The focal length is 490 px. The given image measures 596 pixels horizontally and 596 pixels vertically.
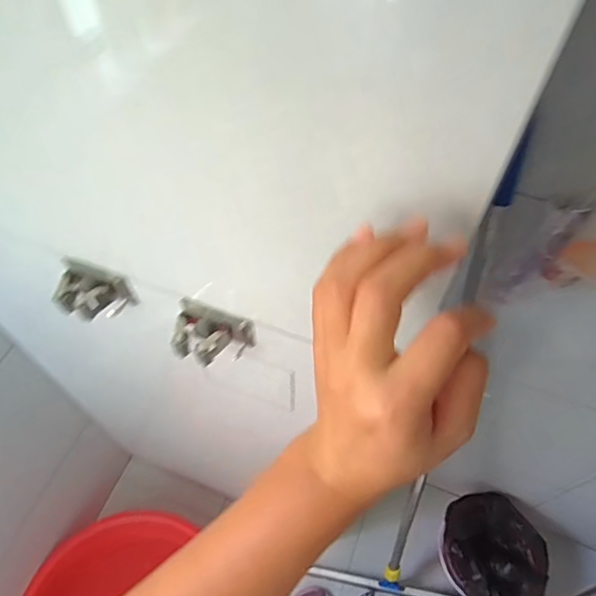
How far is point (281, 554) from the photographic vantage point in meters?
0.277

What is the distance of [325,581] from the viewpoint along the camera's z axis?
4.426 ft

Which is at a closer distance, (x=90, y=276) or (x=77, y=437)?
(x=90, y=276)

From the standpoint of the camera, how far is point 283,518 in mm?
282

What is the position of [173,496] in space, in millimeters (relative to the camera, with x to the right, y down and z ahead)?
(-386, 615, 1514)

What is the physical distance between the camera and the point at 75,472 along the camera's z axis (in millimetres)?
1216

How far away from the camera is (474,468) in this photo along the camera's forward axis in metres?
1.356

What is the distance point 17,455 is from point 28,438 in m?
0.037

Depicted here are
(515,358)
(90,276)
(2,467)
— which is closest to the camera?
(90,276)

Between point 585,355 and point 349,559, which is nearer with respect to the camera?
point 585,355

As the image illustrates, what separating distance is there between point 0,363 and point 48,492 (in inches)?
15.74

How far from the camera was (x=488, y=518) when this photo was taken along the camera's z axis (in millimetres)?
1284

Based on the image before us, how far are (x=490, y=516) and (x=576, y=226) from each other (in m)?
1.022

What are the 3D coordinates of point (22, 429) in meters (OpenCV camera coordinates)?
(-0.570, 0.271, 1.010)

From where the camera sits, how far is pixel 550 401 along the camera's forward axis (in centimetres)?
112.0

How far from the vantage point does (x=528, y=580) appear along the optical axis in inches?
46.53

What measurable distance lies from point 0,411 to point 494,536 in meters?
1.200

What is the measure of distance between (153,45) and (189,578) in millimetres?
1087

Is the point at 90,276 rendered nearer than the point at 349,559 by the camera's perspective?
Yes

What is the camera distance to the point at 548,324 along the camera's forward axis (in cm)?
105.8

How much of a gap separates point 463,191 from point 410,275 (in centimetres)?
6.1

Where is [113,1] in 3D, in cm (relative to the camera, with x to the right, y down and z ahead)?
(-38.7, -62.1, 102.4)

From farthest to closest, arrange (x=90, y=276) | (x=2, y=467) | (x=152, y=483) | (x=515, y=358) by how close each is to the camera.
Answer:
(x=152, y=483) > (x=515, y=358) > (x=2, y=467) > (x=90, y=276)
